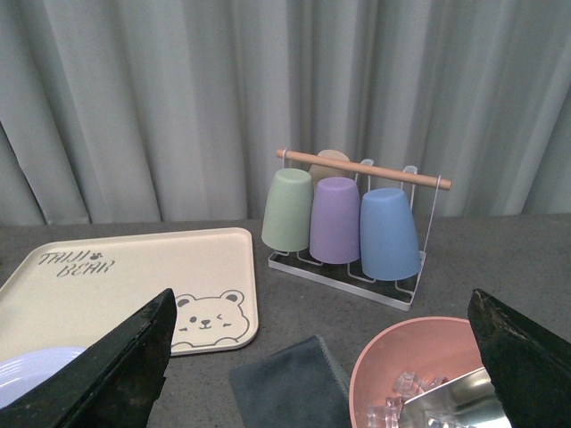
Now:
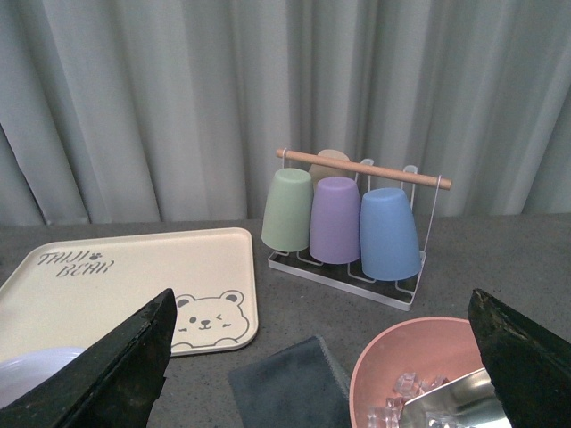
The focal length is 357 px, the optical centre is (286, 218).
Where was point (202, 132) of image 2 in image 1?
[203, 132]
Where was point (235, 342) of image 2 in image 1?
[236, 342]
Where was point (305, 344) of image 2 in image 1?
[305, 344]
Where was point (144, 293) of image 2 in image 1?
[144, 293]
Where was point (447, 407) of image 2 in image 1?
[446, 406]
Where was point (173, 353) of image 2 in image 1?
[173, 353]
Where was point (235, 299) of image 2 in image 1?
[235, 298]
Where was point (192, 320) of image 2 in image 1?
[192, 320]
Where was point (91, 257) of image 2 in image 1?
[92, 257]
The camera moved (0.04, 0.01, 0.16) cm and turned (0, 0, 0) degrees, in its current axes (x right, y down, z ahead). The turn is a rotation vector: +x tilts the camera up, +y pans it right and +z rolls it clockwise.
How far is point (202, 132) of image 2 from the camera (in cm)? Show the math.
Match in image 1: (203, 132)
Lens distortion: small
Without the rotation = (203, 132) rotated by (0, 0, 0) degrees = (203, 132)
Disparity in x = 203 - 202 = 1 px, too small to triangulate
Depth ≈ 62.3 cm
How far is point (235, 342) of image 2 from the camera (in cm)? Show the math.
Match in image 1: (236, 342)
Lens distortion: small
Without the rotation = (236, 342) rotated by (0, 0, 0) degrees = (236, 342)
Disparity in x = 236 - 235 = 1 px, too small to triangulate
Depth ≈ 45.0 cm
